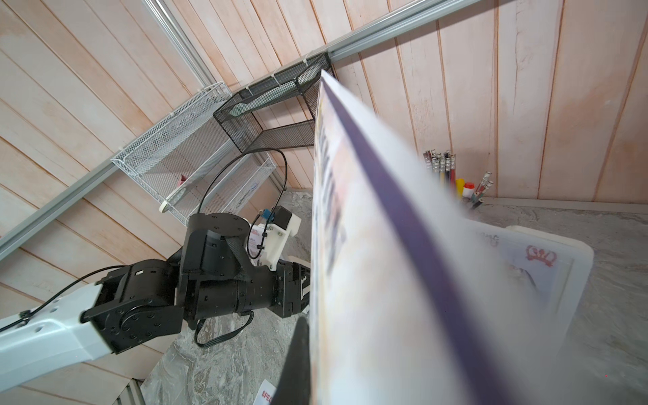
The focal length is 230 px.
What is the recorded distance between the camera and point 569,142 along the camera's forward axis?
0.374 metres

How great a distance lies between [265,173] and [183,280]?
578mm

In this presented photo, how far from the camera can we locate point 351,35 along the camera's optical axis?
0.415 metres

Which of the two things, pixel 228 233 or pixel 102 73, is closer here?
pixel 228 233

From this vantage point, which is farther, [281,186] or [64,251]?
[281,186]

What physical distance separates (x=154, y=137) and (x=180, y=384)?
1.898 feet

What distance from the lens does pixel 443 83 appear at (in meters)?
0.418

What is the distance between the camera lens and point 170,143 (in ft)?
1.969

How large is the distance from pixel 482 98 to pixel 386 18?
0.213 metres

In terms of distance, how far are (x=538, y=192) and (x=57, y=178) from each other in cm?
103.1

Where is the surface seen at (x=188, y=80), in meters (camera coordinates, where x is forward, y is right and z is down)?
(0.703, -0.380, -0.344)

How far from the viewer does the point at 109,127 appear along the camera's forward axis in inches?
22.59

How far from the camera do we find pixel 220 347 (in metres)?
0.581

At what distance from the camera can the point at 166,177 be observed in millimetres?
625

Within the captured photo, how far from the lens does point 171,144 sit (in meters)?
0.602

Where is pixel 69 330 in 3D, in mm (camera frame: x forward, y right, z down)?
(206, -220, 111)
